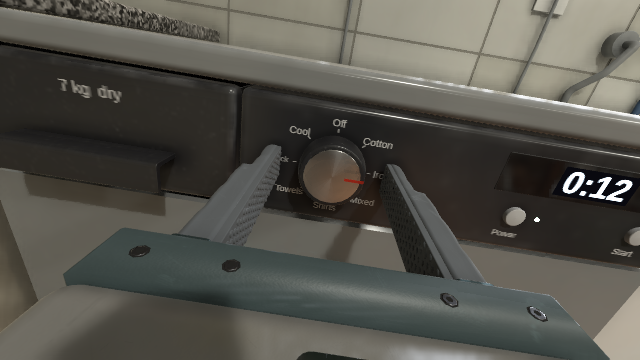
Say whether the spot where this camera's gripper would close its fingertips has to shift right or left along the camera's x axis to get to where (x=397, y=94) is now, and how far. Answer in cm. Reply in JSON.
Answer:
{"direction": "right", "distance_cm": 4.6}

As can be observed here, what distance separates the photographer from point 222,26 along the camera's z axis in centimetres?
70.5

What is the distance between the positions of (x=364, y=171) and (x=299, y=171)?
0.05 meters

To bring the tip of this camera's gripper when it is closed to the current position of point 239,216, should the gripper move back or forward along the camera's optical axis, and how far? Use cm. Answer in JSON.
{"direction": "back", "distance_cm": 9.5}

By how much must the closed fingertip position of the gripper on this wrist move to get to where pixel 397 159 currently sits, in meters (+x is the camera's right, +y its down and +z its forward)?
(0.051, -0.008, 0.000)

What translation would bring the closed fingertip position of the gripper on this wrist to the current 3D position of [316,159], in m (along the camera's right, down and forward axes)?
(-0.011, -0.006, -0.019)

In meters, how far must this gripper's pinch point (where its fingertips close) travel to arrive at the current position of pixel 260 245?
0.10

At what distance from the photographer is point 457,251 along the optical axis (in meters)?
0.11

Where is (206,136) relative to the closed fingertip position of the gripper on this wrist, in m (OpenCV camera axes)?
(-0.097, -0.025, 0.000)

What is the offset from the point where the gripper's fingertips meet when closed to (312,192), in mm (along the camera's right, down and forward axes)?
(-14, 18, -8)

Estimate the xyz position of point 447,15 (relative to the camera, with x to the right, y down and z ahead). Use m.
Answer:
(0.318, -0.411, 0.671)

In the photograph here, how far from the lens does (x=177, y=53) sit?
0.19 meters

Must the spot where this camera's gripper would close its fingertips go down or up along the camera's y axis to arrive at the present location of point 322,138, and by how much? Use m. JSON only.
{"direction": "up", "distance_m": 0.022}

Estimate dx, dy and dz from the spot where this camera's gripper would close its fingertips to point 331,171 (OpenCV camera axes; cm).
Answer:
(-0.1, 0.2, -1.6)

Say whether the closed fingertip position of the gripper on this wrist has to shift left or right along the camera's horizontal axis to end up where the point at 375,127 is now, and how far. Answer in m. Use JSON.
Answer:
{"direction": "right", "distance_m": 0.032}

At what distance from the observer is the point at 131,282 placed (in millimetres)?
61

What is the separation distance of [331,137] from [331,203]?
49 mm

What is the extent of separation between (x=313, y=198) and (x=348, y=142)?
49mm

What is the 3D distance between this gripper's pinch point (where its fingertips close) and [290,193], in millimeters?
42

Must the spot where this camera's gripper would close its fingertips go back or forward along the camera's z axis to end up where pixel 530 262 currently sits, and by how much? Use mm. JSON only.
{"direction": "forward", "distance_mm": 38}
